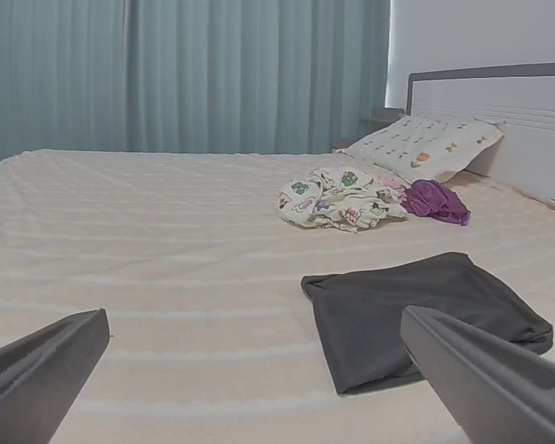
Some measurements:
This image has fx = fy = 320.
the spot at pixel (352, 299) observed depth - 17 in
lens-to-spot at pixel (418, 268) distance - 20 in
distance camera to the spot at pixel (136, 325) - 15 in
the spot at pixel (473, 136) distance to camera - 42 in
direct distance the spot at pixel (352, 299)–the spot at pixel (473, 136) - 38 in
